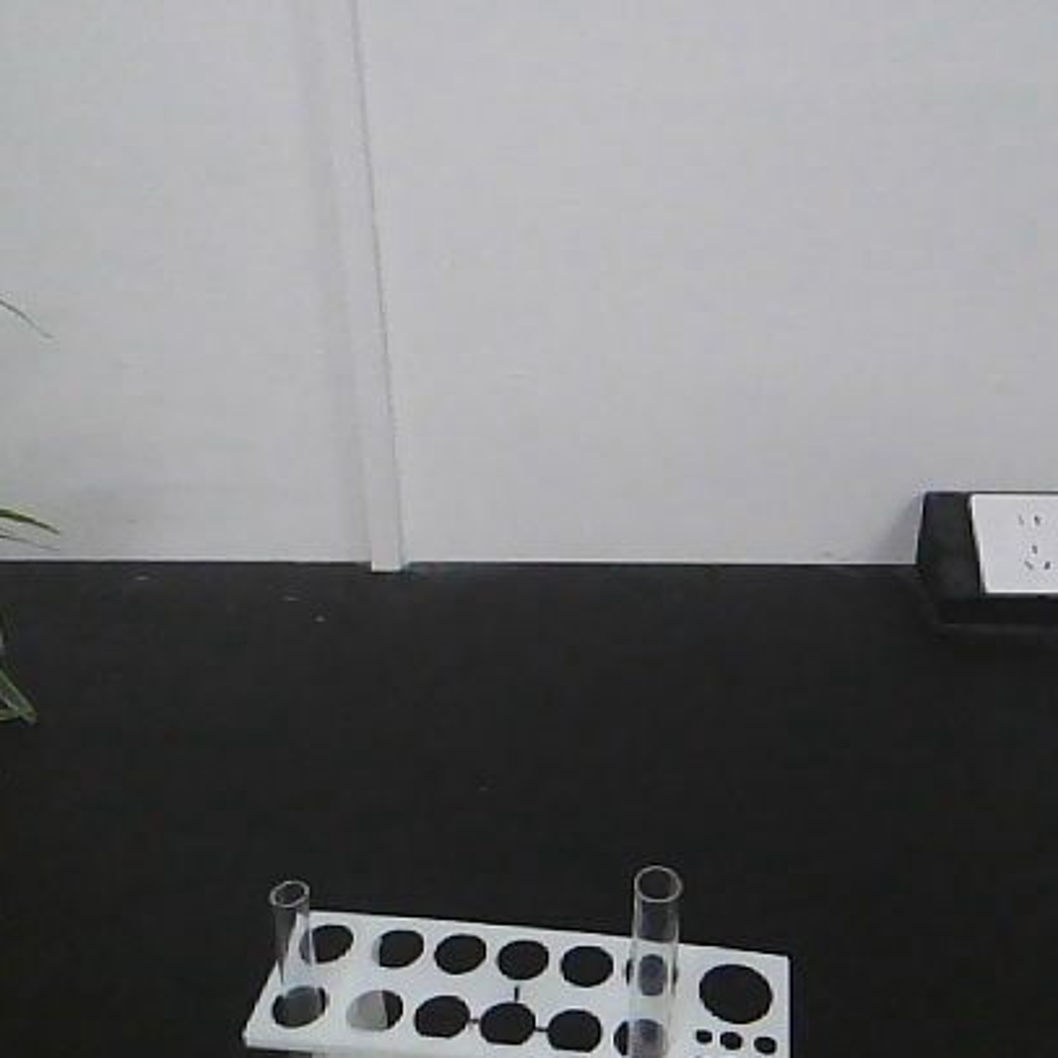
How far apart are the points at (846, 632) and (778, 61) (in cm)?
41.9
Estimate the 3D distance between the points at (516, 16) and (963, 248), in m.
0.36
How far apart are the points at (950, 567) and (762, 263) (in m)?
0.27
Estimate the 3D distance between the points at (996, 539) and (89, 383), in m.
0.72
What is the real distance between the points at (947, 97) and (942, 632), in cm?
39.0
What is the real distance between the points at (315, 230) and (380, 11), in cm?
16.2
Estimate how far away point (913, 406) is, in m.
0.99
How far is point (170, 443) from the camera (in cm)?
102.5
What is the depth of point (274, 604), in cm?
99.5
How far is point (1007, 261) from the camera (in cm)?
94.3
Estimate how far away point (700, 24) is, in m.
0.88
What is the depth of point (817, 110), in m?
0.90
